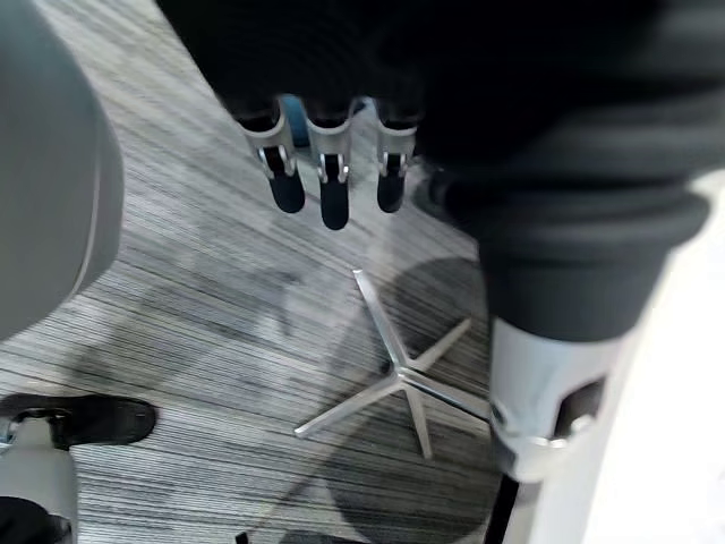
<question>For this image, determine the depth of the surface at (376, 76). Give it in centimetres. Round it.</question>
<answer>6 centimetres</answer>
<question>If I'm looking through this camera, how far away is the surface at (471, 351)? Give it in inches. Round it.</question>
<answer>33 inches</answer>
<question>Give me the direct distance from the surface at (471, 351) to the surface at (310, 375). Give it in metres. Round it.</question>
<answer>0.40 metres</answer>
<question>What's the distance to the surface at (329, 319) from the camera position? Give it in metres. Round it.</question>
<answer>0.64 metres</answer>
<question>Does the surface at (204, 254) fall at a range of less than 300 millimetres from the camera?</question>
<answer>no</answer>
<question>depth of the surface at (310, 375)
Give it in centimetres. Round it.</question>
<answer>63 centimetres</answer>
